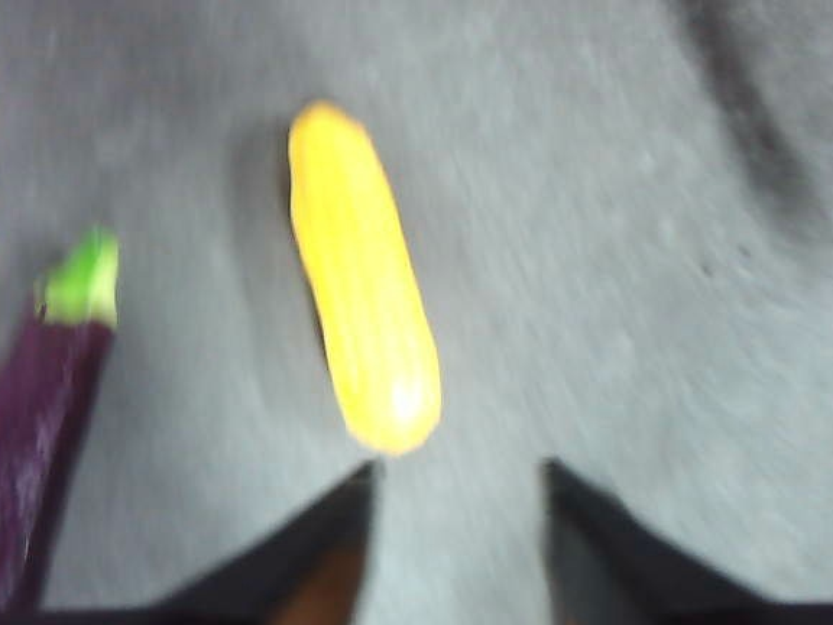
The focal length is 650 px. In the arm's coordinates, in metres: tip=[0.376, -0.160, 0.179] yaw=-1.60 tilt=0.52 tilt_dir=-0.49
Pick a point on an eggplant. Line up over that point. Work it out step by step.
Eggplant: at (42, 391)
Spot straight below the gripper: (377, 449)
Gap right in the picture ≈ -0.120 m
Gap up in the picture ≈ 0.023 m
Picture right, in the arm's axes = (cos(yaw), sin(yaw)) = (cos(-1.60), sin(-1.60)) = (-0.029, -1.000)
Picture up, in the arm's axes = (-sin(yaw), cos(yaw)) = (1.000, -0.029)
Move = gap right × picture right + gap up × picture up = -0.120 × (-0.029, -1.000) + 0.023 × (1.000, -0.029) = (0.026, 0.119) m
Goal = tip + move = (0.376, -0.160) + (0.026, 0.119) = (0.402, -0.041) m
Length of the move = √(0.026² + 0.119²) = 0.122 m
Lined up before the move (within 0.02 m)? 0.122 ≥ 0.02, so no
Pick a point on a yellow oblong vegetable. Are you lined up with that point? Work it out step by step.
Yellow oblong vegetable: at (381, 347)
Spot straight below the gripper: (377, 449)
Gap right in the picture ≈ 0.000 m
Gap up in the picture ≈ 0.040 m
Picture right, in the arm's axes = (cos(yaw), sin(yaw)) = (cos(-1.60), sin(-1.60)) = (-0.029, -1.000)
Picture up, in the arm's axes = (-sin(yaw), cos(yaw)) = (1.000, -0.029)
Move = gap right × picture right + gap up × picture up = 0.000 × (-0.029, -1.000) + 0.040 × (1.000, -0.029) = (0.040, -0.001) m
Goal = tip + move = (0.376, -0.160) + (0.040, -0.001) = (0.416, -0.161) m
Length of the move = √(0.040² + (-0.001)²) = 0.040 m
Lined up (within 0.02 m)? 0.040 ≥ 0.02, so no
